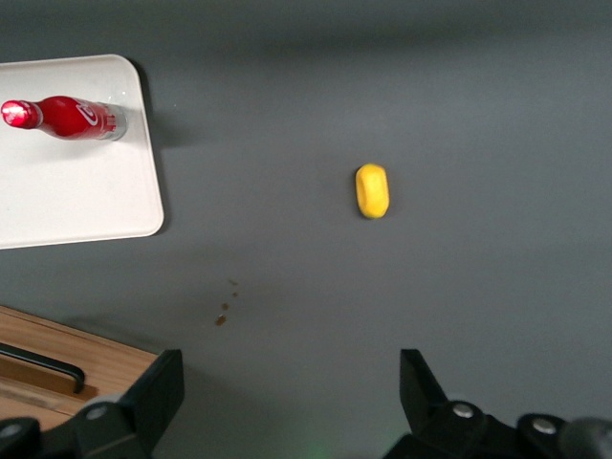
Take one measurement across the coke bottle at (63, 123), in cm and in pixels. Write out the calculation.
Actual size ≈ 4.9 cm
Endpoints: (63, 96), (63, 139)
Size in pixels = 139 − 96 = 43 px
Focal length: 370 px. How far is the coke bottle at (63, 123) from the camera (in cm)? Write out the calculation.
Depth = focal length × actual size / size in pixels = 370 × 4.9 / 43 = 42.2 cm
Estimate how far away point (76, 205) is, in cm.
57.1
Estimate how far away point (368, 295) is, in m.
0.621
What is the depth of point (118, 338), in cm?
62.4
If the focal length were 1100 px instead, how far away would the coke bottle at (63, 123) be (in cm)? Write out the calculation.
Depth = focal length × actual size / size in pixels = 1100 × 4.9 / 43 = 125.3 cm
